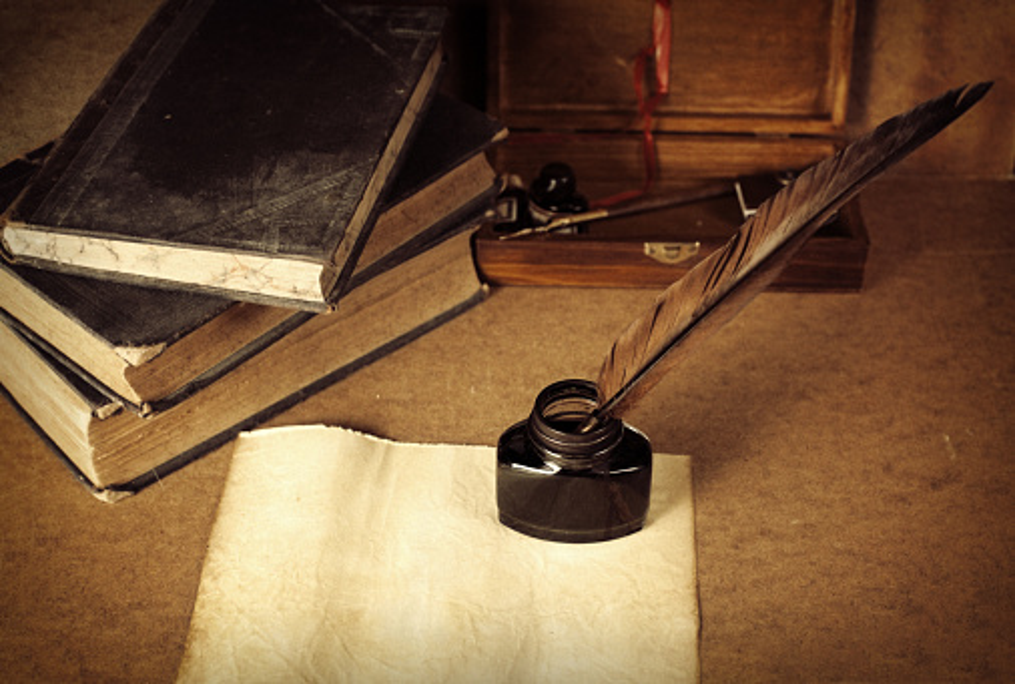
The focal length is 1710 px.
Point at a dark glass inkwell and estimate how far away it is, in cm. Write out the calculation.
Pixel: (572, 470)
Opposite edges: (522, 422), (636, 530)
Span in the image = √((636 - 522)² + (530 - 422)²) = 157 px
Real span ≈ 6.5 cm
Distance from the camera = focal length · real span / span in the image = 1710 · 6.5 / 157 = 70.8 cm
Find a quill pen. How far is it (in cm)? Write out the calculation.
Pixel: (759, 255)
Opposite edges: (586, 420), (987, 83)
Span in the image = √((987 - 586)² + (420 - 83)²) = 524 px
Real span ≈ 19.5 cm
Distance from the camera = focal length · real span / span in the image = 1710 · 19.5 / 524 = 63.6 cm
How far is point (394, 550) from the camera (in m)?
0.713
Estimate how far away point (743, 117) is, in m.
0.917
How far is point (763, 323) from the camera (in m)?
0.831
